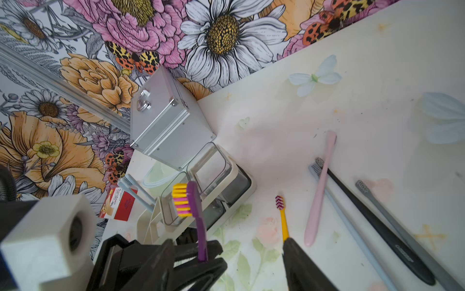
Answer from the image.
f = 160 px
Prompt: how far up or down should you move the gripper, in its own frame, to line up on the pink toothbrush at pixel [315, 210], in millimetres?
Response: 113 mm down

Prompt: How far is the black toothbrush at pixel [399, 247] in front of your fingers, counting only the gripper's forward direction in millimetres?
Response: 69 mm

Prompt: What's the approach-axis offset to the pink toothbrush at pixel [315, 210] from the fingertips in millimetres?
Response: 139 mm

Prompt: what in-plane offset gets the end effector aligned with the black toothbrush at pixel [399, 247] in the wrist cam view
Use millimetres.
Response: 211 mm to the right, 100 mm down

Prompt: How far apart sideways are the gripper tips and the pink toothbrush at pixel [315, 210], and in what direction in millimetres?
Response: 143 mm to the right

